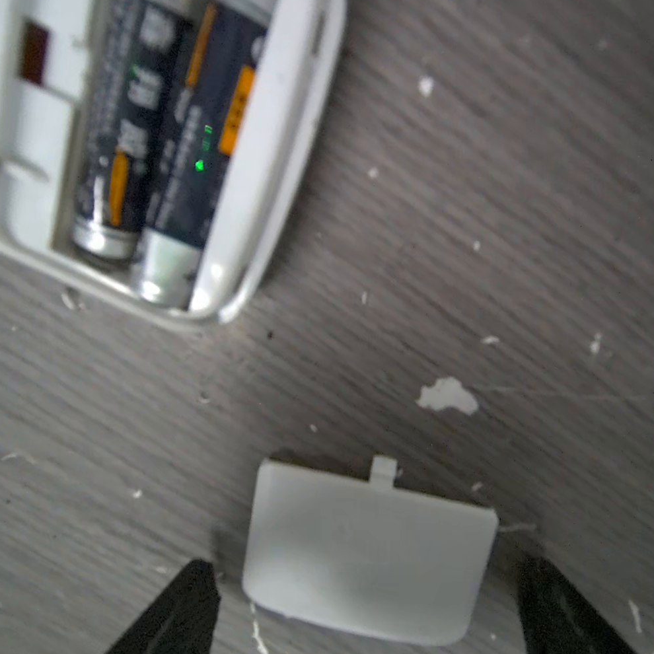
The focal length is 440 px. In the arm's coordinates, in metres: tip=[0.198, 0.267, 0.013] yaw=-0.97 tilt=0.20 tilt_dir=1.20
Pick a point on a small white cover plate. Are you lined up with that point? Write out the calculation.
Small white cover plate: at (366, 559)
Spot straight below the gripper: (367, 582)
Offset right in the image: about 0.000 m
Offset up in the image: about 0.005 m
Image right, in the arm's axes = (cos(yaw), sin(yaw)) = (cos(-0.97), sin(-0.97)) = (0.565, -0.825)
Image up, in the arm's axes = (-sin(yaw), cos(yaw)) = (0.825, 0.565)
Move = offset right * image right + offset up * image up = 0.000 * (0.565, -0.825) + 0.005 * (0.825, 0.565) = (0.004, 0.003) m
New position = tip + move = (0.198, 0.267) + (0.004, 0.003) = (0.202, 0.270) m
Length of the move = sqrt(0.004^2 + 0.003^2) = 0.005 m
Lined up (within 0.02 m)? 0.005 < 0.02, so yes
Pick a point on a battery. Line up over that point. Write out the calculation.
Battery: at (216, 71)
Spot straight below the gripper: (367, 582)
Offset right in the image: about -0.018 m
Offset up in the image: about 0.089 m
Image right, in the arm's axes = (cos(yaw), sin(yaw)) = (cos(-0.97), sin(-0.97)) = (0.565, -0.825)
Image up, in the arm's axes = (-sin(yaw), cos(yaw)) = (0.825, 0.565)
Move = offset right * image right + offset up * image up = -0.018 * (0.565, -0.825) + 0.089 * (0.825, 0.565) = (0.063, 0.065) m
New position = tip + move = (0.198, 0.267) + (0.063, 0.065) = (0.261, 0.332) m
Length of the move = sqrt(0.063^2 + 0.065^2) = 0.091 m
Lined up to begin with (within 0.02 m)? 0.091 >= 0.02, so no
